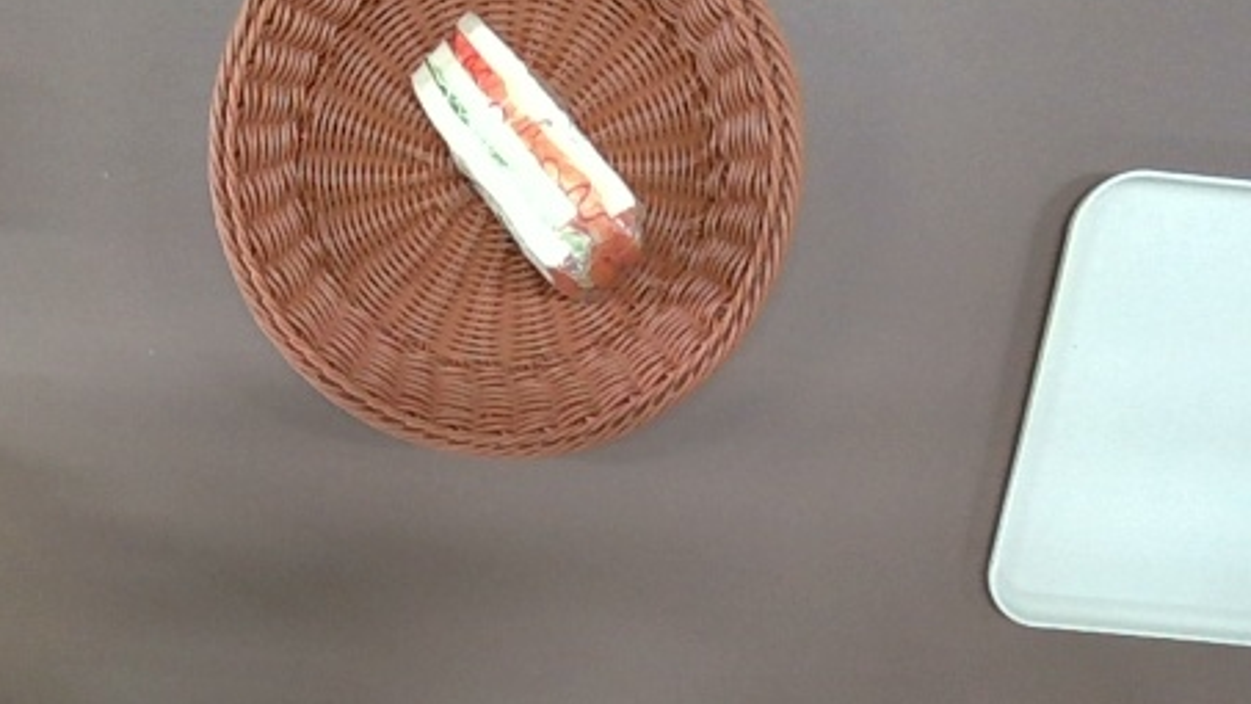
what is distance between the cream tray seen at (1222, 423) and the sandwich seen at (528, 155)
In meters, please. 0.436 meters.
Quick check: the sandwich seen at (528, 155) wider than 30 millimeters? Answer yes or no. Yes.
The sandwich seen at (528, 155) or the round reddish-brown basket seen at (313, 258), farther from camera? The round reddish-brown basket.
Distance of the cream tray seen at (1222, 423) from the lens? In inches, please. 24.1 inches.
